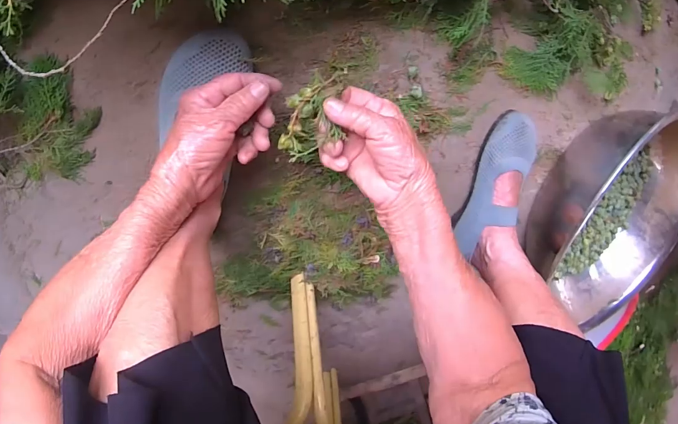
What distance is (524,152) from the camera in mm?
473

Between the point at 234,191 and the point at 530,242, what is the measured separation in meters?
0.46

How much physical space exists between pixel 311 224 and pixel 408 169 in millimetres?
203

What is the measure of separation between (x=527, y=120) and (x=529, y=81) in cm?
5.4

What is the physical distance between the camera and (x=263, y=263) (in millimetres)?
517

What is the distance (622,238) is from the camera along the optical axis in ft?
2.27

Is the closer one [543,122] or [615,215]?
[543,122]

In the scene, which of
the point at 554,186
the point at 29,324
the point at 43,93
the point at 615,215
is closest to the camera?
the point at 29,324

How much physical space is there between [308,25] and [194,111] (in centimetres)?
15.9

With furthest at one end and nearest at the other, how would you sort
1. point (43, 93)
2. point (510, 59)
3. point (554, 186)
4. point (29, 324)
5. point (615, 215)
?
1. point (615, 215)
2. point (554, 186)
3. point (510, 59)
4. point (43, 93)
5. point (29, 324)

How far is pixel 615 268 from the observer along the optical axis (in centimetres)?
69.6

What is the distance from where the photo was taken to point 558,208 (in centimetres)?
51.1

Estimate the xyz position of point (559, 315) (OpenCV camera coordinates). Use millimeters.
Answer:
(264, 131, 389)

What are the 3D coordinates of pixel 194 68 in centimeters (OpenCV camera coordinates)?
(-13.8, -13.8, 33.4)

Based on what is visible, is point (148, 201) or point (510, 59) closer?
point (148, 201)

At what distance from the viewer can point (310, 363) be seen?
44.2 cm

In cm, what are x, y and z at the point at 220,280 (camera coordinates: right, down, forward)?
(-16.6, 10.2, 53.0)

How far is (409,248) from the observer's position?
0.33 m

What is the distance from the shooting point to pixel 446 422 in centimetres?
29.3

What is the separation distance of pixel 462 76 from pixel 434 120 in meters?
0.07

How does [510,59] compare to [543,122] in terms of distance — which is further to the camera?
[543,122]

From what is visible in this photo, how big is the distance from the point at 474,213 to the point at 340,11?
12.40 inches

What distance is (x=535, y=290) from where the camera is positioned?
1.370 feet
